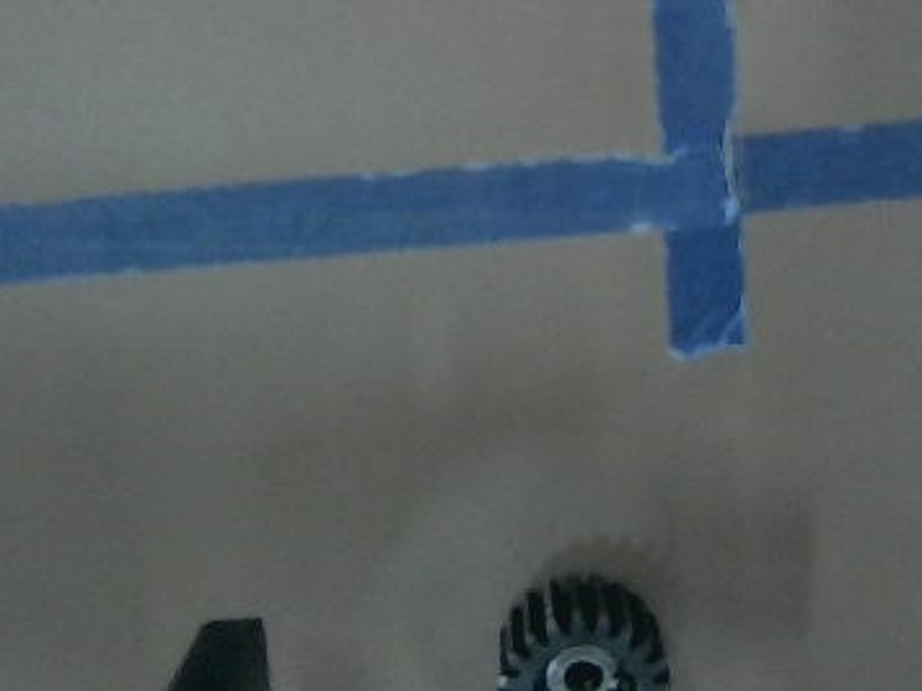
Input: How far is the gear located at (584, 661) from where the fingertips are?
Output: Around 0.7 centimeters
